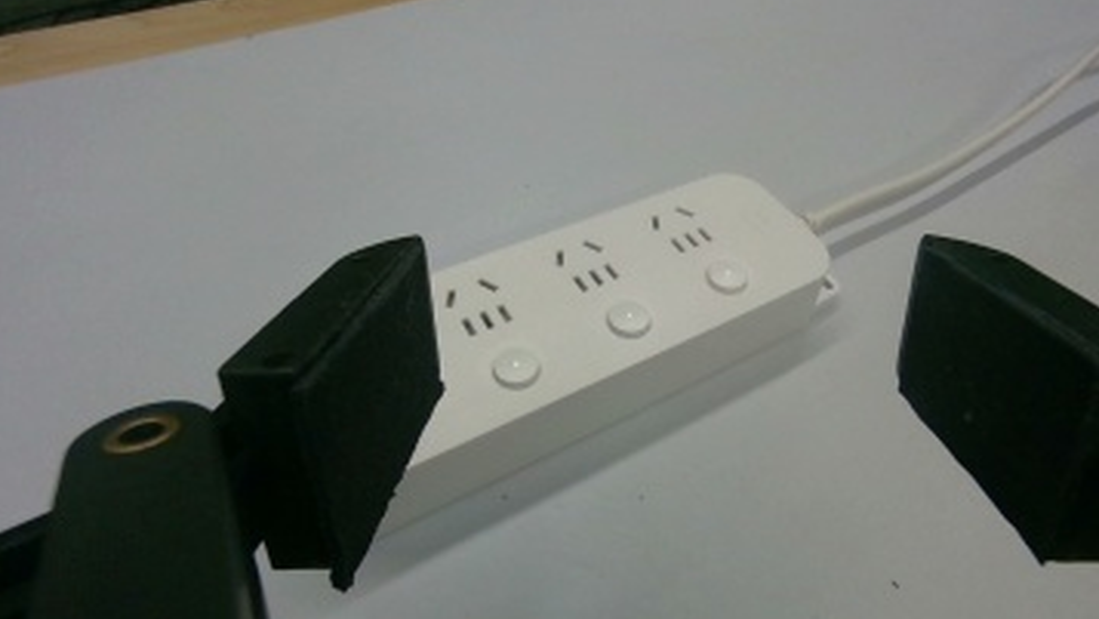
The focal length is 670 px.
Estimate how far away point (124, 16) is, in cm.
42.7
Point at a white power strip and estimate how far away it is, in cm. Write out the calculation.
Pixel: (598, 315)
Endpoints: (529, 240), (617, 417)
Size in the image = √((617 - 529)² + (417 - 240)²) = 198 px
True size ≈ 7.2 cm
Depth = focal length × true size / size in the image = 670 × 7.2 / 198 = 24.4 cm
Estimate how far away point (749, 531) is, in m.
0.215
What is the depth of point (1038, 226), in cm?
33.2
